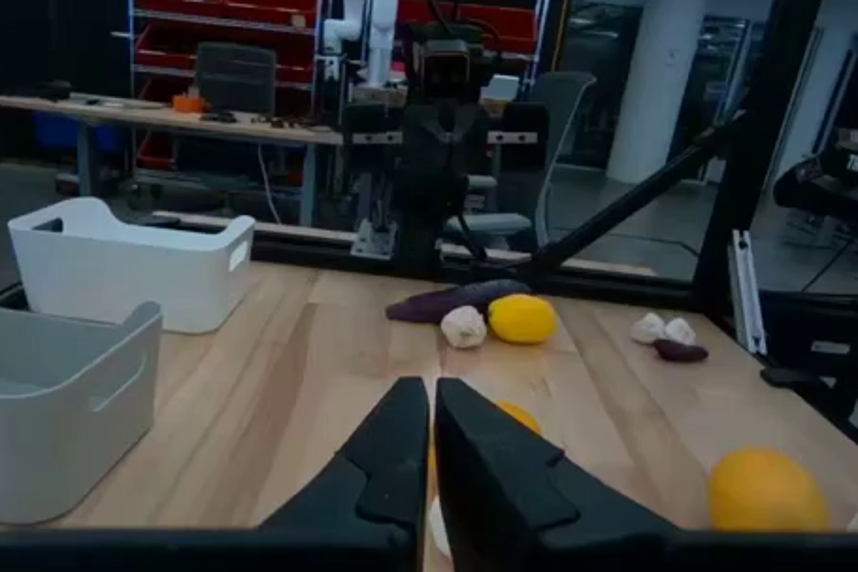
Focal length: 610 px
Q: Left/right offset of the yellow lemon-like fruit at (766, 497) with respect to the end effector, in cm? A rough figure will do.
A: right 20
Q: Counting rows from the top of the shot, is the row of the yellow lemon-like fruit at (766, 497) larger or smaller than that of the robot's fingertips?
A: larger
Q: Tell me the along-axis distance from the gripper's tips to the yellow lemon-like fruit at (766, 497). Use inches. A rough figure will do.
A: 7
